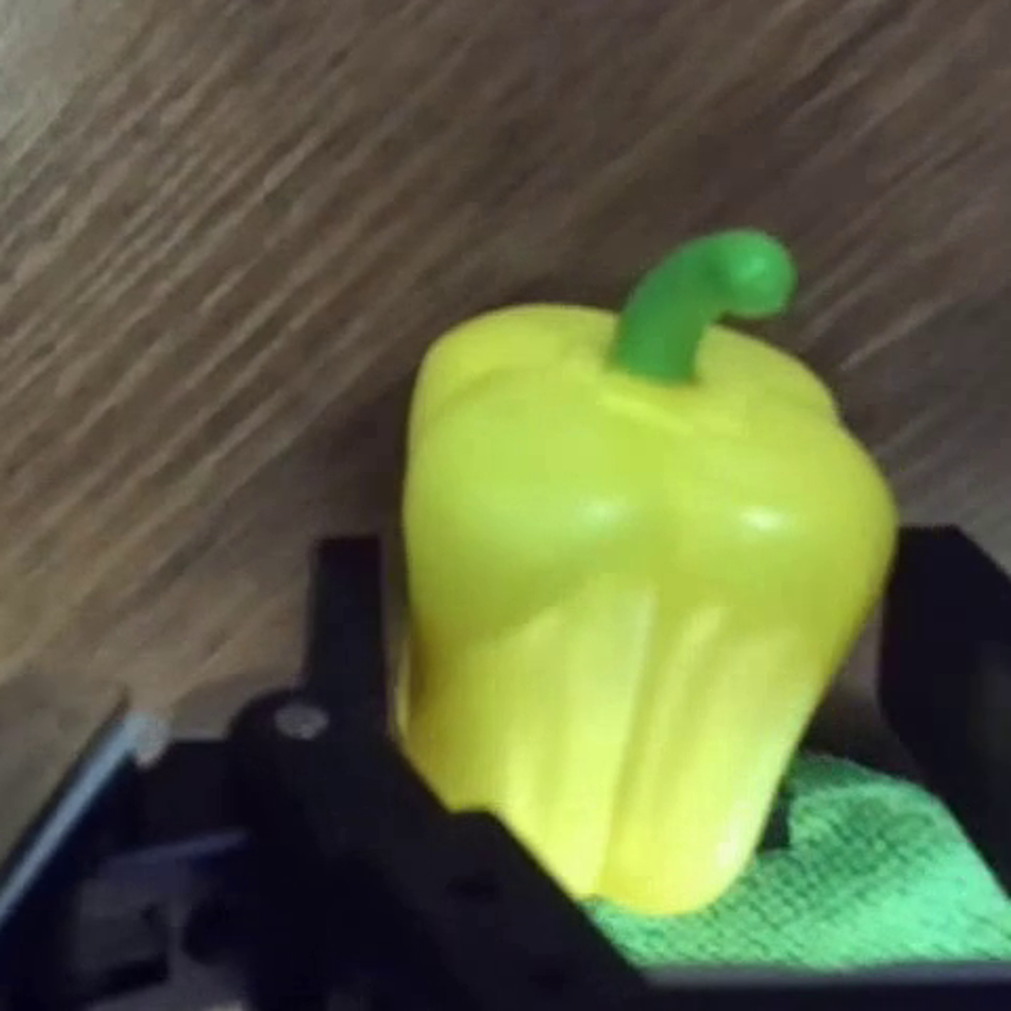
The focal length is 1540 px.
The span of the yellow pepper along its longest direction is 67 mm.
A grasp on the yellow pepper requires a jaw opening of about 48 mm.
